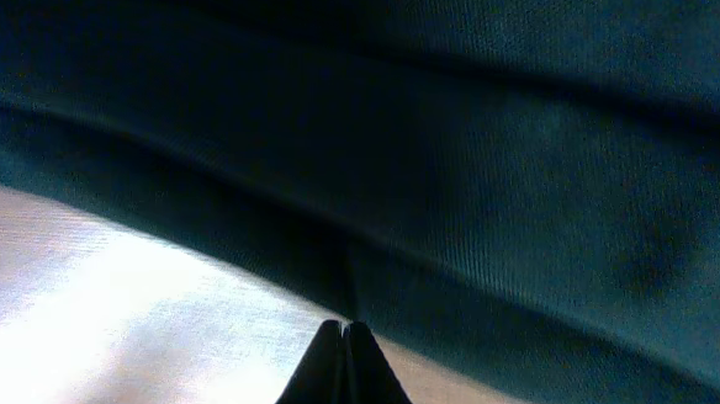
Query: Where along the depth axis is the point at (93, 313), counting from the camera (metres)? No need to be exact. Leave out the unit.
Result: 0.21
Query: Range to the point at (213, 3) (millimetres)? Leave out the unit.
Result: 103
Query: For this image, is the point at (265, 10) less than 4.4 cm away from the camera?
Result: no
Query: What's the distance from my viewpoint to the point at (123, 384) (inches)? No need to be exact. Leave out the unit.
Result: 10
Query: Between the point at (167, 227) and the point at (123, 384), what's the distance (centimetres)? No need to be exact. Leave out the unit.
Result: 17
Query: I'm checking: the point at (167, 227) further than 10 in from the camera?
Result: no
